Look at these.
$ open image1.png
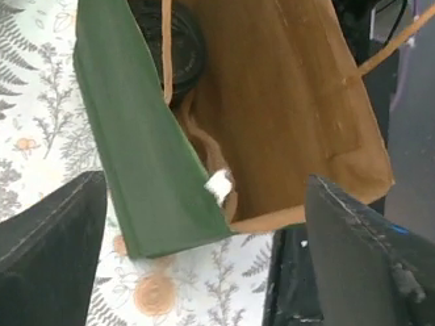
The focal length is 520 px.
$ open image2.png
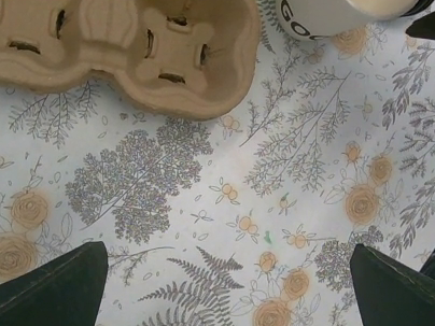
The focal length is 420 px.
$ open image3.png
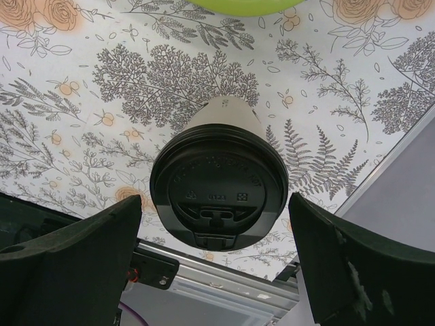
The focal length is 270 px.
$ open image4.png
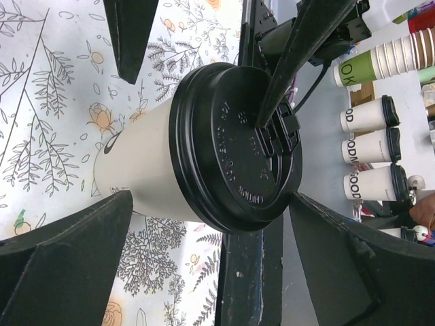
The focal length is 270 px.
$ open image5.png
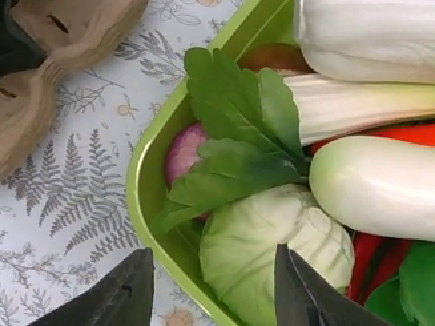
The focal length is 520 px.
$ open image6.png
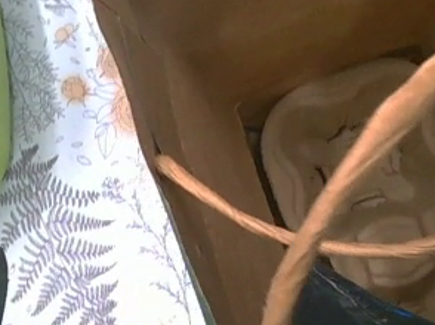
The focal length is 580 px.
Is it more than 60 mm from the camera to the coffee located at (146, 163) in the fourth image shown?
Yes
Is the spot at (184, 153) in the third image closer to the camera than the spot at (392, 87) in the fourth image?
Yes
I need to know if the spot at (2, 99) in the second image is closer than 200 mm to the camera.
No
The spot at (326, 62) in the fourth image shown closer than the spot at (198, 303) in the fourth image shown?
No
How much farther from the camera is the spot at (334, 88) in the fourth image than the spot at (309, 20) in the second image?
375 mm
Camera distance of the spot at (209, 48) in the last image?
245 mm
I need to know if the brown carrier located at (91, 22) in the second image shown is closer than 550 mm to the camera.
Yes
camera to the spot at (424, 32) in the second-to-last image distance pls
284 mm
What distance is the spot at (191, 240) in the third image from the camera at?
180 mm
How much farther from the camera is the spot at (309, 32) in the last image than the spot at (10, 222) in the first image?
169 mm
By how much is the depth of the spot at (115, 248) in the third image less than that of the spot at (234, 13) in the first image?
292 mm
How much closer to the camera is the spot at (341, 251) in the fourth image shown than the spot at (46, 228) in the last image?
330 mm
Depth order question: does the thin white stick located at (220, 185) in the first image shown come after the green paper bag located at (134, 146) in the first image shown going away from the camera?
No
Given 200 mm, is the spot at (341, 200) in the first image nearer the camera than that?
Yes
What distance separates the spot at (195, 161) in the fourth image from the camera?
110 mm
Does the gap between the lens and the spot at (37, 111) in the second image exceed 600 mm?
No
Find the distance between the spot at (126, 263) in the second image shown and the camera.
359 mm
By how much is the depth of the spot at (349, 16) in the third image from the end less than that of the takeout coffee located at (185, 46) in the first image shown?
107 mm
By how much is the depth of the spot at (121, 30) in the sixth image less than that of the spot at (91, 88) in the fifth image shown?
272 mm
